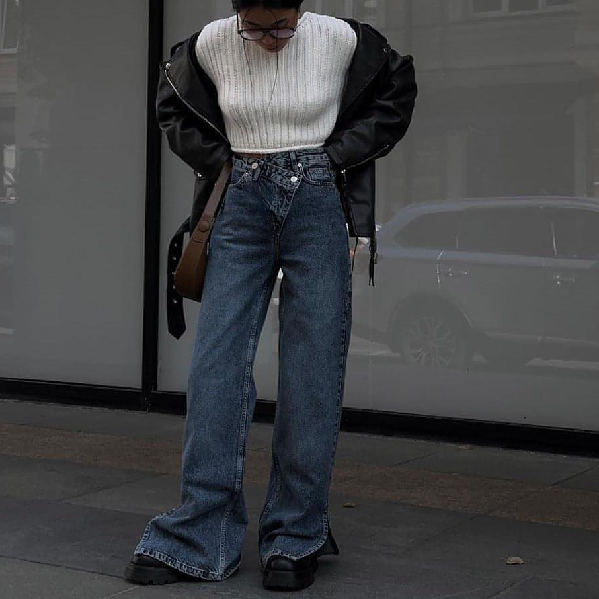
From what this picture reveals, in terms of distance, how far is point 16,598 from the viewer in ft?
13.0

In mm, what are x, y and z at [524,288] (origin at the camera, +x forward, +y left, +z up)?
(6615, -1145, 55)

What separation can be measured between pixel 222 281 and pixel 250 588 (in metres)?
0.97

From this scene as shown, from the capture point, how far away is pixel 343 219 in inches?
162

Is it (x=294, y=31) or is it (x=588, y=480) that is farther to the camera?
(x=588, y=480)

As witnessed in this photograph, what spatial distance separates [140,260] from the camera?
7884 millimetres

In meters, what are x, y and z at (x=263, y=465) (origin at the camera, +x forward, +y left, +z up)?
(6.21, 0.17, -0.79)

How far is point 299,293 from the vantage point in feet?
13.4

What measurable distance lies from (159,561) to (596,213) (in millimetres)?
3257

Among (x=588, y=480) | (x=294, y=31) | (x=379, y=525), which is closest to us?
(x=294, y=31)

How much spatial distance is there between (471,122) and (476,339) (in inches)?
44.3

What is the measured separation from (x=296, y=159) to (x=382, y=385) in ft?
10.5

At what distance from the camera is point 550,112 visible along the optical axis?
6542 millimetres

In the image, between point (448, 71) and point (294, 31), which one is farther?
point (448, 71)

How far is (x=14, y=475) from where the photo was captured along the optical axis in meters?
5.87

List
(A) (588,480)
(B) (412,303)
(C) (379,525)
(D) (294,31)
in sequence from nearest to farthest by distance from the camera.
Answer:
(D) (294,31) → (C) (379,525) → (A) (588,480) → (B) (412,303)

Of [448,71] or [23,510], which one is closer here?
[23,510]

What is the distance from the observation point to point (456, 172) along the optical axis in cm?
678

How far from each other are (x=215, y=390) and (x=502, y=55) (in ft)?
10.7

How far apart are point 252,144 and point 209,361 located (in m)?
0.69

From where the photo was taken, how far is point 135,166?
7.85 metres

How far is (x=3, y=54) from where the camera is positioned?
832 centimetres

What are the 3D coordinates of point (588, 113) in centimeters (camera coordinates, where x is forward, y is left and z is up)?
(645, -143, 92)
